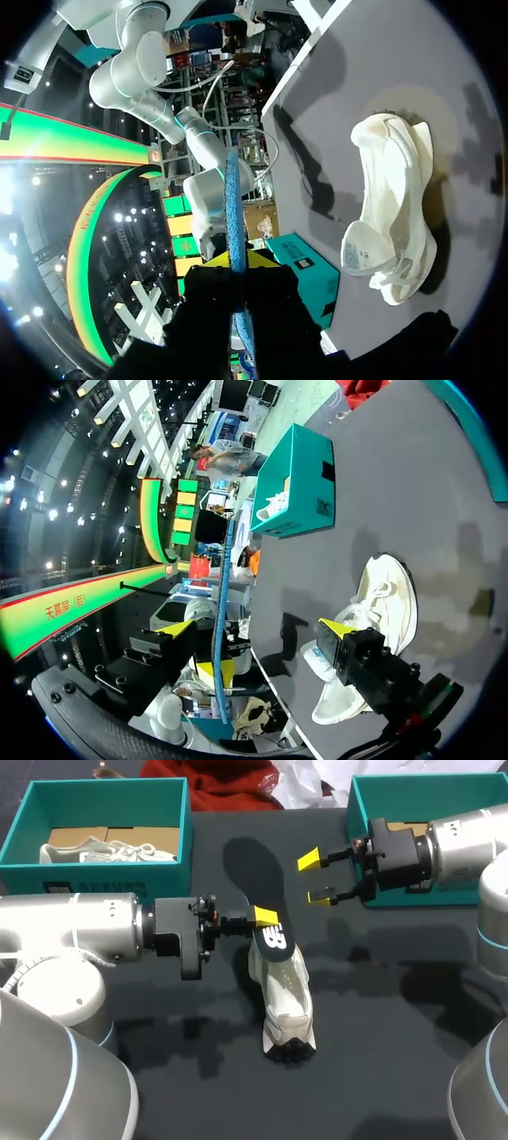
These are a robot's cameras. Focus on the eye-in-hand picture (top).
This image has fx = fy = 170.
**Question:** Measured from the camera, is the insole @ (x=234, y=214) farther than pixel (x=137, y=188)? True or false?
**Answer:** False.

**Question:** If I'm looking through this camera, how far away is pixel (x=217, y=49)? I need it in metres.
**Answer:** About 3.750 metres.

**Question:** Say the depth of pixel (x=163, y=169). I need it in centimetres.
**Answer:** About 209.6 centimetres.

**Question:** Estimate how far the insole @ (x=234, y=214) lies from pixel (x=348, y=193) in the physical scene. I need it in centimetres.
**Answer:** About 33.9 centimetres.

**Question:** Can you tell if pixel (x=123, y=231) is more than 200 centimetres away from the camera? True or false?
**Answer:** True.

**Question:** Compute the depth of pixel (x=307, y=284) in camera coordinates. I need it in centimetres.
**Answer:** About 37.5 centimetres.

